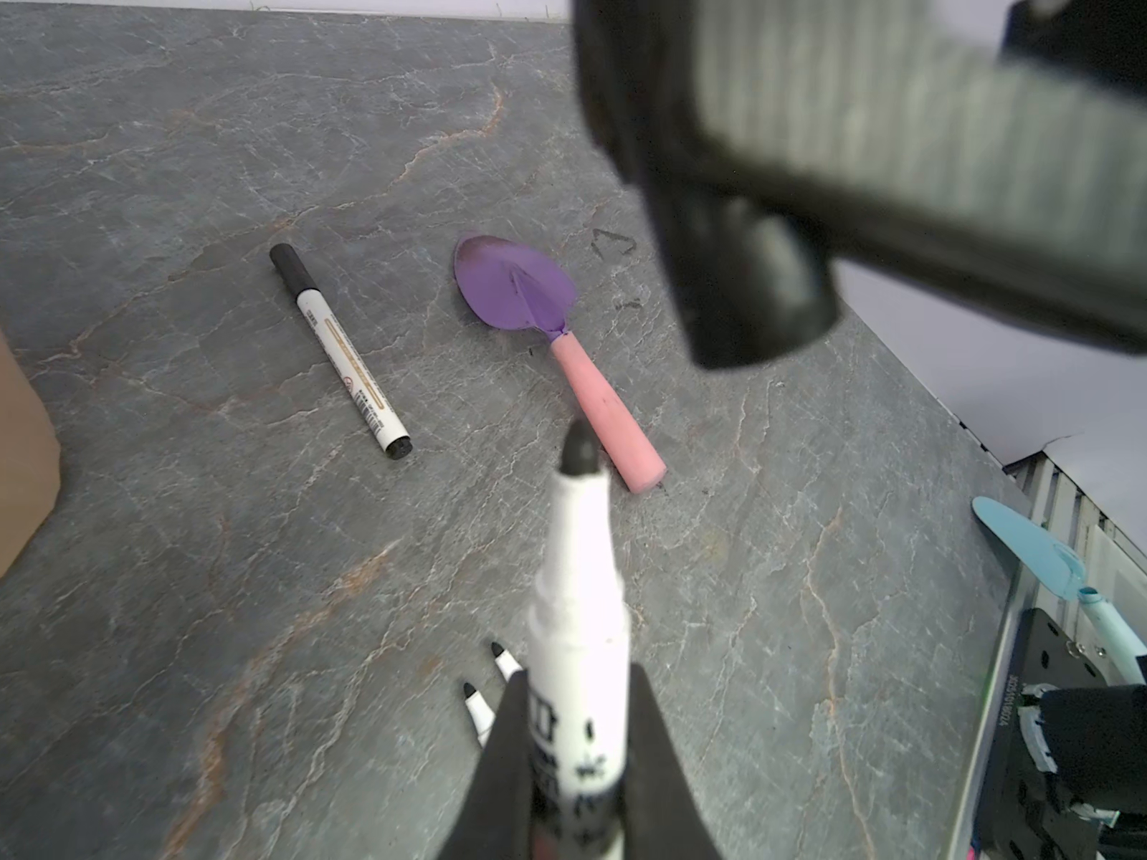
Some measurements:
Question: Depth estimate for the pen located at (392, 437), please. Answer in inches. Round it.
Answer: About 10 in from the camera.

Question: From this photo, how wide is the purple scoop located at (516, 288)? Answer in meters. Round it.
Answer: Somewhere near 0.08 m.

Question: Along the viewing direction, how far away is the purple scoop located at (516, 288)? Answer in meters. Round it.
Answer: The purple scoop located at (516, 288) sits about 0.31 m away.

